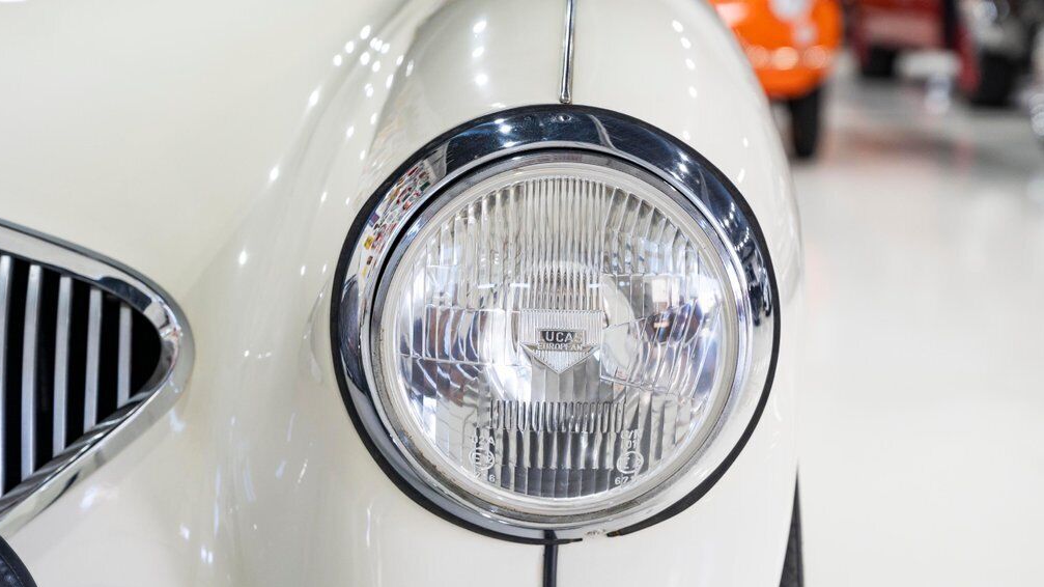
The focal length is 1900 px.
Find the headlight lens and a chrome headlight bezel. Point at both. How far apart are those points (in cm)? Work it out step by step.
Headlight lens: pixel (556, 339), depth ~ 85.5 cm
Chrome headlight bezel: pixel (492, 155), depth ~ 84.5 cm
Offset in the image plane ~ 8.6 cm
Depth offset = 85.5 - 84.5 = 1.0 cm
Total distance = sqrt(offset in the image plane**2 + depth offset**2) = sqrt(8.6**2 + 1.0**2) = 8.7 cm
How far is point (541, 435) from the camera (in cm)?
86.1
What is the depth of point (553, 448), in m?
0.862
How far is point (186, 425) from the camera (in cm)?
92.6
